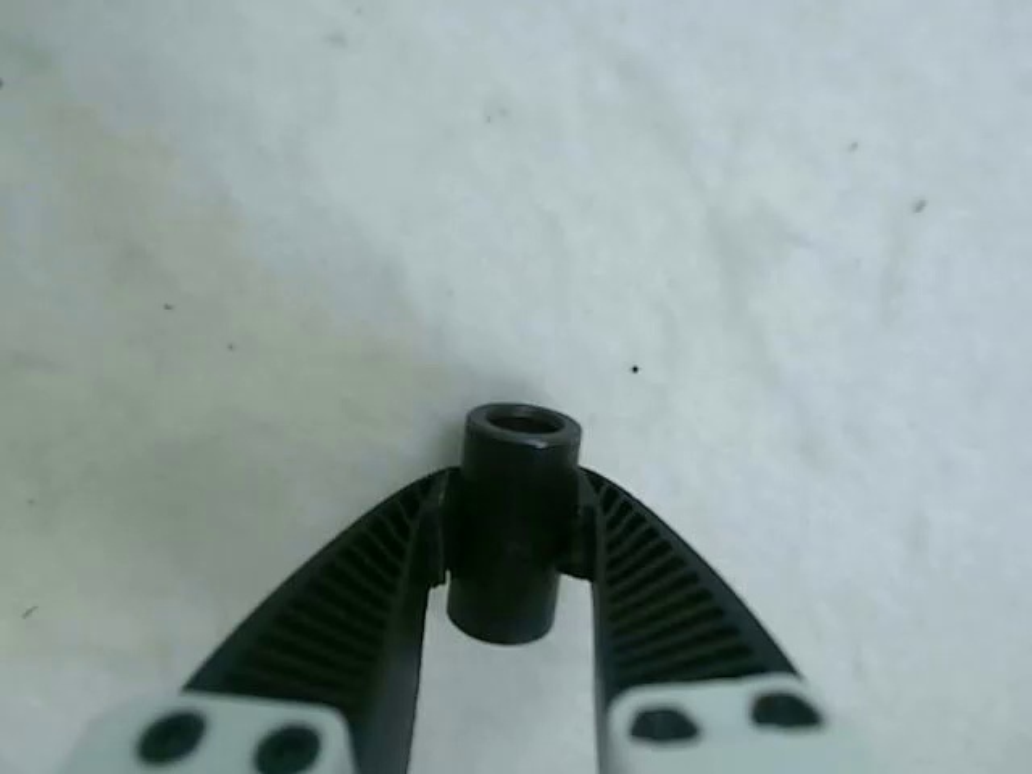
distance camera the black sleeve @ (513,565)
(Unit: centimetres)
11 centimetres, roughly.
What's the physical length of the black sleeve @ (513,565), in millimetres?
It measures roughly 38 millimetres.
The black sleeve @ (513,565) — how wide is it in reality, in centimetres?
Roughly 2 centimetres.
